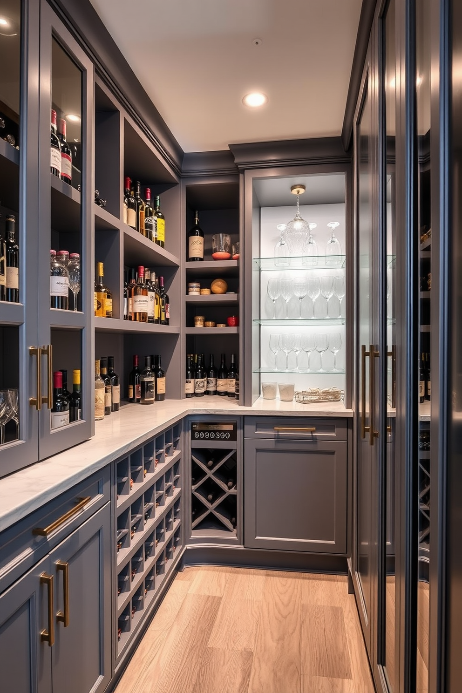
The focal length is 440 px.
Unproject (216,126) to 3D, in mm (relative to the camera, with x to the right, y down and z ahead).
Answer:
(-82, -1235, 2477)

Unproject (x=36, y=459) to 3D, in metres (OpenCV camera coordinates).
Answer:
(-0.59, 0.34, 1.34)

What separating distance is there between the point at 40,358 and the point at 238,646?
60.0 inches

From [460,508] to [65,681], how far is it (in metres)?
1.25

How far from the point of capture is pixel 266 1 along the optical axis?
158 cm

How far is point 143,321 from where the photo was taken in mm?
2438

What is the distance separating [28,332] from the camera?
1.30 m

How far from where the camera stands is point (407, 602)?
1.08 meters

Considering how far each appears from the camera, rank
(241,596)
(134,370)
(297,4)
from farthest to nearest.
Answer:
(134,370), (241,596), (297,4)

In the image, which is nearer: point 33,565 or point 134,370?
point 33,565

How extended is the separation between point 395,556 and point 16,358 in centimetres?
121

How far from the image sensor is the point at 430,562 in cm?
84

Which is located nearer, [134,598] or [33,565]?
[33,565]

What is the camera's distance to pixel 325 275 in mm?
2830

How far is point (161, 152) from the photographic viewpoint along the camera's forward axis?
8.30 ft

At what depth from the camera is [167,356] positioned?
2.94 meters

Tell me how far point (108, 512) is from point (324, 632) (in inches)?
47.8

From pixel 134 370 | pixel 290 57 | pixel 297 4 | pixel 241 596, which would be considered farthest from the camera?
pixel 134 370

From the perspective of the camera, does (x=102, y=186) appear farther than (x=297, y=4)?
Yes

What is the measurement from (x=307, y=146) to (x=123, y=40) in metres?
1.23

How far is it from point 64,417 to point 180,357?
1.44 m

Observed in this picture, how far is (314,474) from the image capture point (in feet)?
8.41

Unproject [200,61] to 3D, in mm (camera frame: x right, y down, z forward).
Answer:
(-130, -1228, 1902)
